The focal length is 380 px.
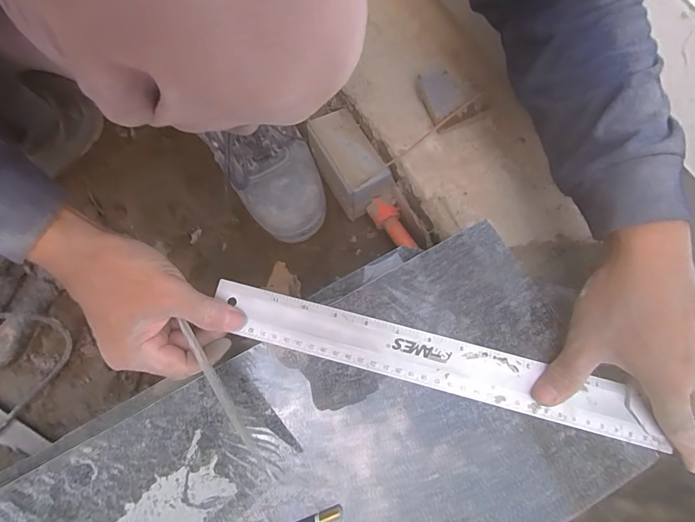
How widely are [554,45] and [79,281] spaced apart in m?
0.357

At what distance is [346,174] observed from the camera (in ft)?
1.445

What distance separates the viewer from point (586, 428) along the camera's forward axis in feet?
0.915

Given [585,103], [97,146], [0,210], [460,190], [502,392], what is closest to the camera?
[0,210]

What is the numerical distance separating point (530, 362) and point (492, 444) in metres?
0.067

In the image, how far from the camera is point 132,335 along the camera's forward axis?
0.858 feet

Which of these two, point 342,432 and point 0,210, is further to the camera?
point 342,432

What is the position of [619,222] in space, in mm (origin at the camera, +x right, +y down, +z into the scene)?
(172, -24, 240)

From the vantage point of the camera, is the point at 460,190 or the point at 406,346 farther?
the point at 460,190

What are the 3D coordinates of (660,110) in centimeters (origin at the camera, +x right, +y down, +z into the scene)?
(20.7, -10.0, 25.0)

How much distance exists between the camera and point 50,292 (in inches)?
18.40

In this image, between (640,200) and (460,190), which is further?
(460,190)

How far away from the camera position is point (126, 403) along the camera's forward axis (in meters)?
0.330

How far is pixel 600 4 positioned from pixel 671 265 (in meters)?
0.174

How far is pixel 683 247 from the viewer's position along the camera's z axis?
238mm

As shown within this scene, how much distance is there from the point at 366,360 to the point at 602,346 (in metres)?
0.162

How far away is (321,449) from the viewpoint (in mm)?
279

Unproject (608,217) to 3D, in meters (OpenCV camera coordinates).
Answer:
(0.170, -0.028, 0.247)

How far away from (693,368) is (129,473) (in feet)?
1.274

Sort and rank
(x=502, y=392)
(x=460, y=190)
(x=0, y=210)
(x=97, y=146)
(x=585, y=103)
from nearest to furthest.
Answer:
(x=0, y=210) < (x=585, y=103) < (x=502, y=392) < (x=460, y=190) < (x=97, y=146)

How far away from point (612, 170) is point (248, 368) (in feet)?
0.954

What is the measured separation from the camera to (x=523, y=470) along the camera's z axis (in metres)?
0.273

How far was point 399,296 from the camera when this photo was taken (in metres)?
0.310
